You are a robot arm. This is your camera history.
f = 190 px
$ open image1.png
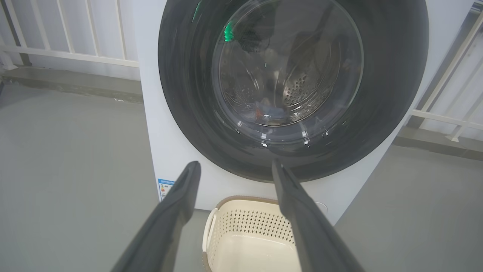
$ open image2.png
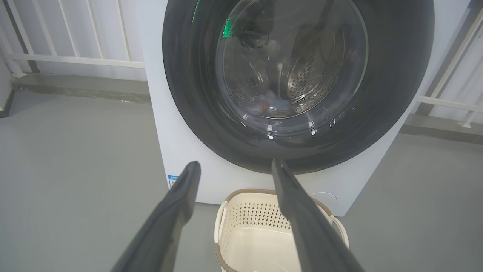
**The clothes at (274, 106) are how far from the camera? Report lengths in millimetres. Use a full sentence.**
In this image, the depth of the clothes at (274, 106) is roughly 431 mm.

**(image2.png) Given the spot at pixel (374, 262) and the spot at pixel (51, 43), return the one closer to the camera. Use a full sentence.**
Of the two, the spot at pixel (374, 262) and the spot at pixel (51, 43), the one nearest the camera is the spot at pixel (374, 262).

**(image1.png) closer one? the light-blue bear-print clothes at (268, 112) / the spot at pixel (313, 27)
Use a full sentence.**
For the light-blue bear-print clothes at (268, 112) versus the spot at pixel (313, 27), closer to the camera is the spot at pixel (313, 27).

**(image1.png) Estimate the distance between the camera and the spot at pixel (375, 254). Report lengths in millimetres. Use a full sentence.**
The z-distance from the camera to the spot at pixel (375, 254) is 534 mm.

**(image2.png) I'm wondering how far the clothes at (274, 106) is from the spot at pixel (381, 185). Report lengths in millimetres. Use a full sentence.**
Going straight from the spot at pixel (381, 185) to the clothes at (274, 106) covers 654 mm.

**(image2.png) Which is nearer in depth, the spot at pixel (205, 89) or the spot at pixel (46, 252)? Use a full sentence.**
Out of the spot at pixel (205, 89) and the spot at pixel (46, 252), closest to the camera is the spot at pixel (205, 89).

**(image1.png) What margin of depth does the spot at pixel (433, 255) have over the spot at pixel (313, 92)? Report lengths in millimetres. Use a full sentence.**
Along the depth axis, the spot at pixel (433, 255) lies beyond the spot at pixel (313, 92) by 157 mm.

